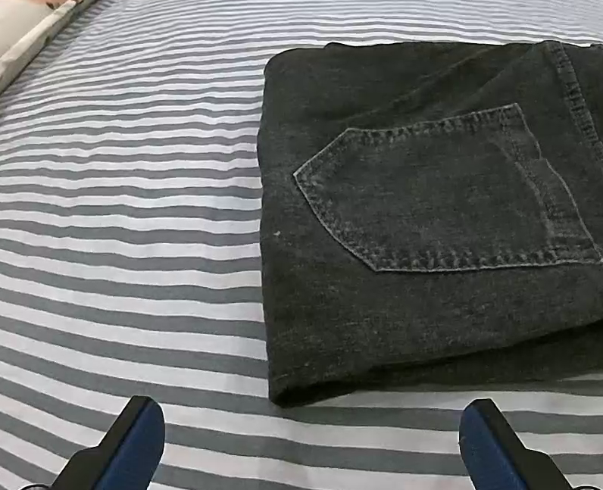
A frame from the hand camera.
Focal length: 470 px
**Question:** Tell me if the point at (x=45, y=346) is beyond 12 inches from the camera.
**Answer:** No

**Question:** Which is at less depth: the point at (x=510, y=479) or the point at (x=192, y=464)?
**Answer:** point at (x=510, y=479)

**Question:** Given the point at (x=171, y=189) and the point at (x=423, y=271), return the one farther from the camera.
**Answer:** point at (x=171, y=189)

**Question:** Can you tell me whether the point at (x=448, y=275) or the point at (x=495, y=165) is closer to the camera?
**Answer:** point at (x=448, y=275)

